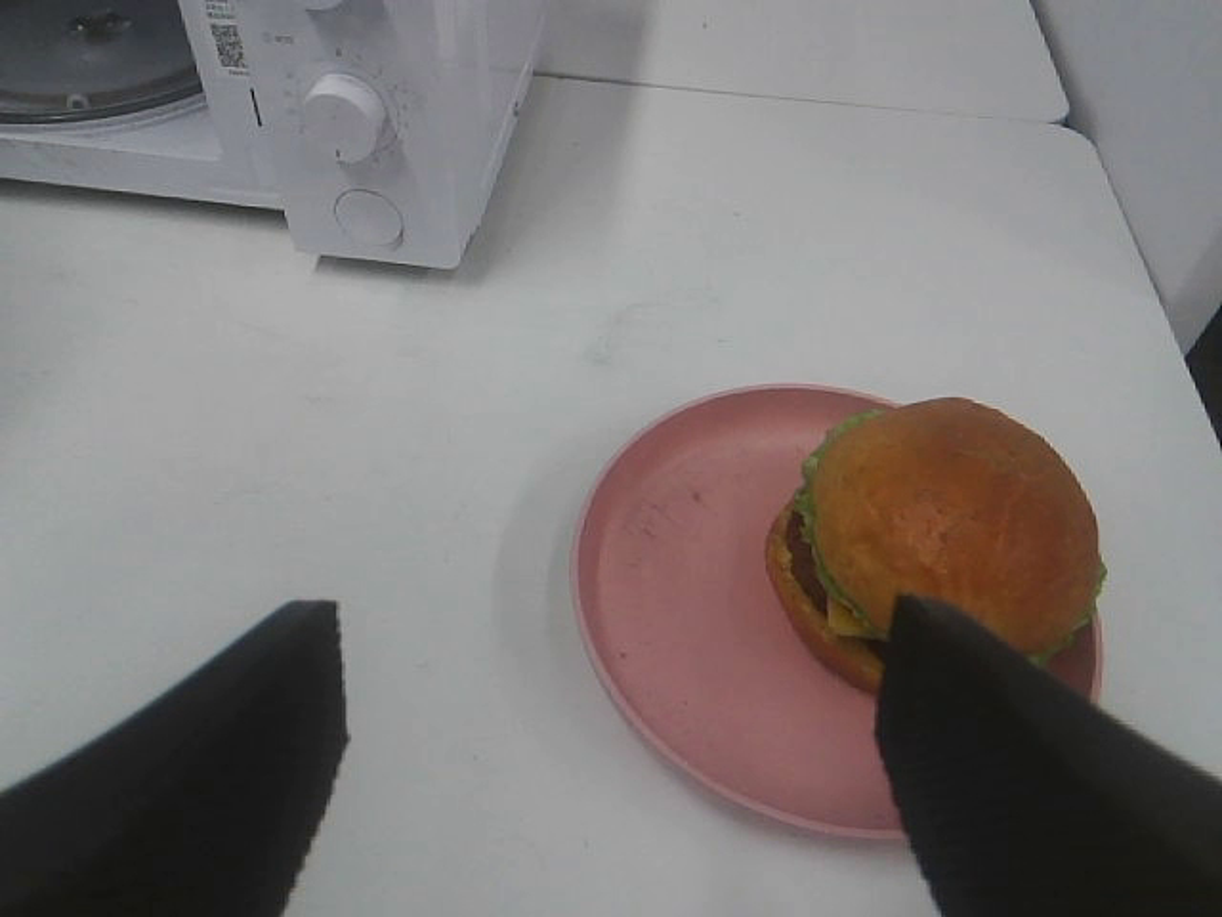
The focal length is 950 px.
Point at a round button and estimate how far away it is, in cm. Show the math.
Position in the image: (371, 220)
Edge pixels: (337, 218), (401, 218)
Span in the image = 401 − 337 = 64 px
Real span ≈ 3.6 cm
Depth = focal length × real span ÷ span in the image = 950 × 3.6 ÷ 64 = 53.4 cm
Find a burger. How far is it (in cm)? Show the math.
Position in the image: (936, 497)
Edge pixels: (768, 567), (1093, 514)
Span in the image = √((1093 − 768)² + (567 − 514)²) = 329 px
Real span ≈ 12.2 cm
Depth = focal length × real span ÷ span in the image = 950 × 12.2 ÷ 329 = 35.2 cm
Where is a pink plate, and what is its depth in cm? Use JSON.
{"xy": [697, 658], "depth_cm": 38.5}
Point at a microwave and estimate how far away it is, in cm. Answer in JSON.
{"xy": [354, 115], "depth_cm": 44.1}
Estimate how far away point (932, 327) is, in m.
0.533
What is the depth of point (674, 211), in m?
0.597
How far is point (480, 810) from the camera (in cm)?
34.4
